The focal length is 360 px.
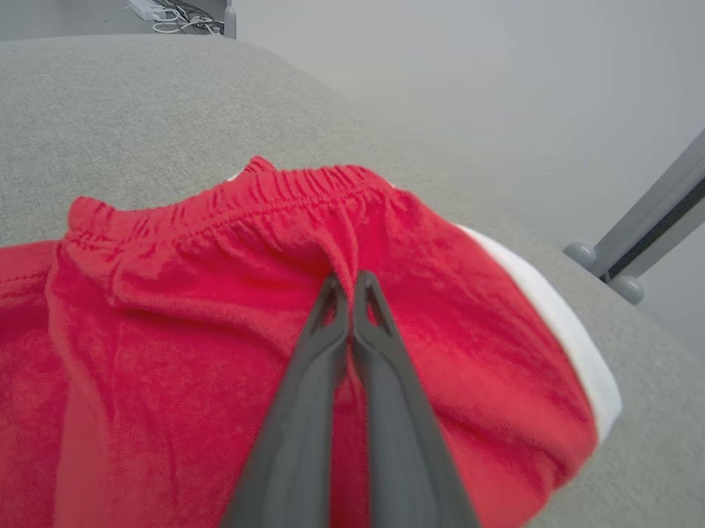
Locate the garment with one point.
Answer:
[179,353]

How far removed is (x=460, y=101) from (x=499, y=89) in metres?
0.06

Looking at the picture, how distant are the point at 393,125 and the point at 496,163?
0.20 meters

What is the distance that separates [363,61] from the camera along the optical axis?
0.64m

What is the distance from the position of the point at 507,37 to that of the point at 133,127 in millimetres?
465

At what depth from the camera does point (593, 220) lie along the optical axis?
0.47 m

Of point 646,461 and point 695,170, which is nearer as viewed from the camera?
point 646,461

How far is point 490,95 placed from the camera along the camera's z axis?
0.51m

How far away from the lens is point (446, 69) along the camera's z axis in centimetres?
53.6

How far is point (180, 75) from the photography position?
1.024 ft

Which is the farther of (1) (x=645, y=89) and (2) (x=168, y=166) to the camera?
(1) (x=645, y=89)

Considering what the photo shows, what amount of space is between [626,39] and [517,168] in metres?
0.18

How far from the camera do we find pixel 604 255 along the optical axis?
1.571 feet

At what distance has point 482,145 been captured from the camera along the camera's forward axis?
0.54 metres

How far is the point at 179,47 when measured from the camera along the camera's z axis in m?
0.36

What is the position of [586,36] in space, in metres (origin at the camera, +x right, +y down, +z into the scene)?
(0.271, -0.265, 0.405)

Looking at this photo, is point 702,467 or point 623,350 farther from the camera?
point 623,350

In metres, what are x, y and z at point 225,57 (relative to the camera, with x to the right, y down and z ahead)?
(-0.136, -0.221, 0.378)
